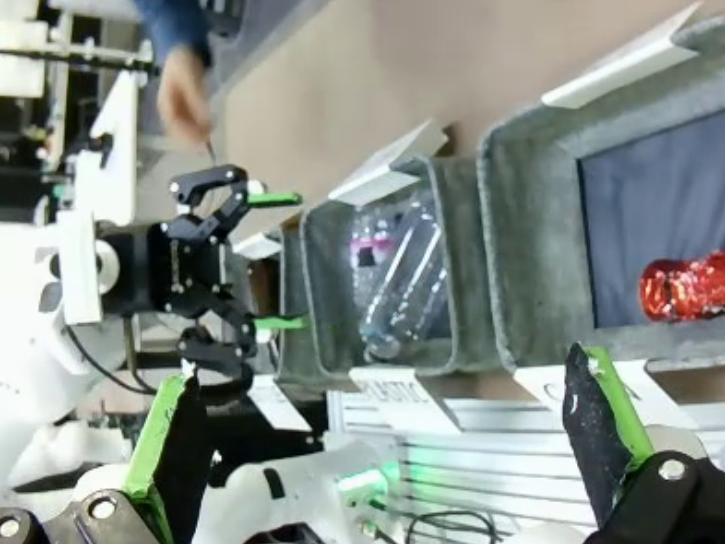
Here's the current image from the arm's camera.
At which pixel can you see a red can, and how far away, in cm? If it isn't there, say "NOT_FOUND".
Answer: (718,277), 44 centimetres
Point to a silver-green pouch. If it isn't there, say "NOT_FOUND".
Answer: NOT_FOUND
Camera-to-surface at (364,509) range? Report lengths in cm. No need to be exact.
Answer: 107 centimetres
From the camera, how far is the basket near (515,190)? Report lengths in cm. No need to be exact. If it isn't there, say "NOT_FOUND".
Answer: 60 centimetres
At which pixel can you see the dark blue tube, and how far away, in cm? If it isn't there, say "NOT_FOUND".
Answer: NOT_FOUND
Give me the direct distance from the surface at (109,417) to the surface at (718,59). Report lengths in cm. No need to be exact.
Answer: 213 centimetres
